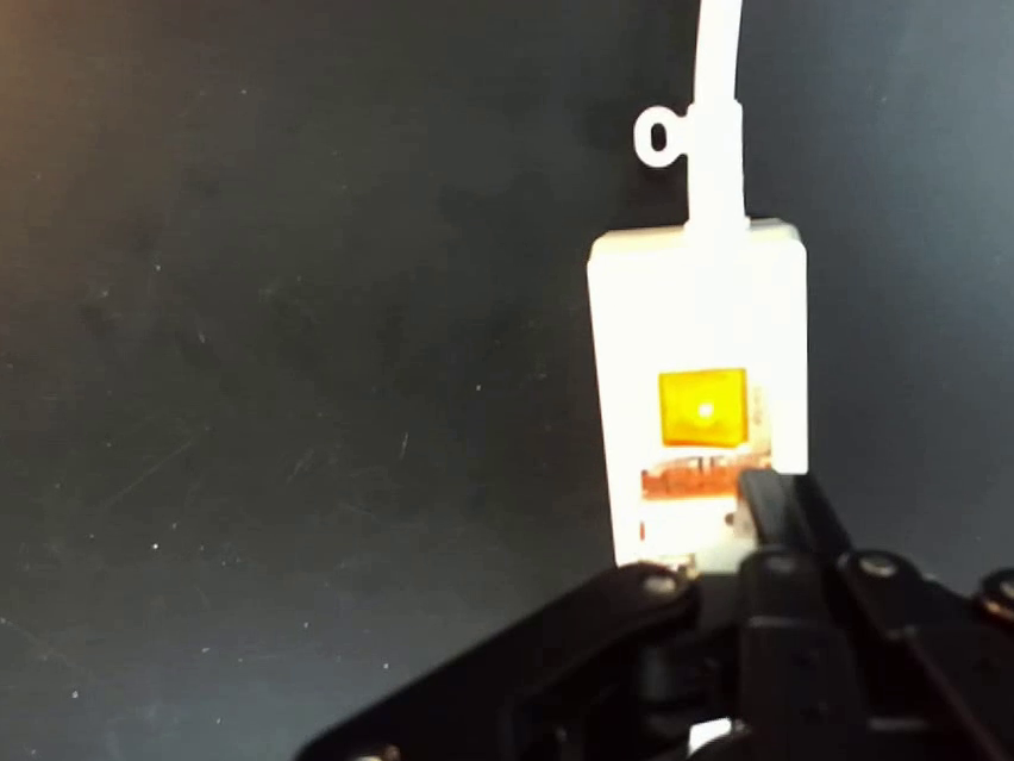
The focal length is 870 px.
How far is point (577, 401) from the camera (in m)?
0.251
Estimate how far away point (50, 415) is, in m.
0.262
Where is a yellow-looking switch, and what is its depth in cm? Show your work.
Location: (700, 394)
Endpoints: (660, 411), (747, 407)
Span in pixels = √((747 - 660)² + (411 - 407)²) = 87 px
Actual span ≈ 2.0 cm
Distance = focal length · actual span / span in pixels = 870 · 2.0 / 87 = 20.0 cm
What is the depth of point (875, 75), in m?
0.213
